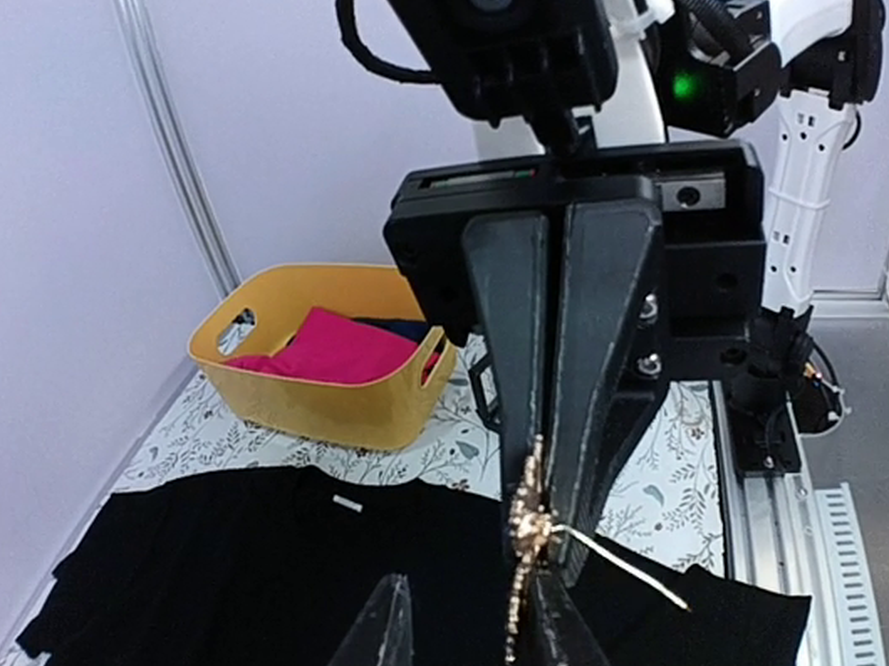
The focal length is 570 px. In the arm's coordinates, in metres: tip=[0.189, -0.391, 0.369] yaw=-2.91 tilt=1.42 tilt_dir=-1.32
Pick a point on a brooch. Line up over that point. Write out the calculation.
Brooch: at (524, 542)
Spot straight below the gripper: below the image
Error right in the image ≈ 0.011 m
Error up in the image ≈ 0.003 m
Image right, in the arm's axes = (cos(yaw), sin(yaw)) = (cos(-2.91), sin(-2.91)) = (-0.973, -0.230)
Image up, in the arm's axes = (-sin(yaw), cos(yaw)) = (0.230, -0.973)
Move = error right × image right + error up × image up = 0.011 × (-0.973, -0.230) + 0.003 × (0.230, -0.973) = (-0.010, -0.005) m
Target = tip + move = (0.189, -0.391) + (-0.010, -0.005) = (0.179, -0.396) m
Length of the move = √((-0.010)² + (-0.005)²) = 0.011 m
Lined up before the move (within 0.02 m)? 0.011 < 0.02, so yes
